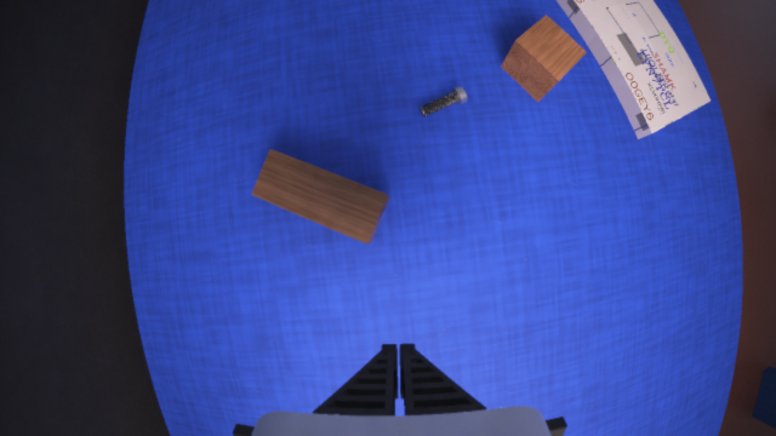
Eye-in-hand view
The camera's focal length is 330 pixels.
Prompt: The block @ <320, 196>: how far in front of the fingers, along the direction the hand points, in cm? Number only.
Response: 10.8

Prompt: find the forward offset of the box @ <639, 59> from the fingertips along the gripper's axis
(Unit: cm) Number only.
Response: 15.0

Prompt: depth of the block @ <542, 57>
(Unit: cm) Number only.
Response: 21.9

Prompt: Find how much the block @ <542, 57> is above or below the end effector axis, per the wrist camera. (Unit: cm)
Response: up: 16.7

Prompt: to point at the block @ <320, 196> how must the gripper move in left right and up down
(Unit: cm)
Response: left: 5.6 / up: 5.5

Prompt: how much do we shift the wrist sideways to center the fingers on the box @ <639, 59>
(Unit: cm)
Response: right: 24.3

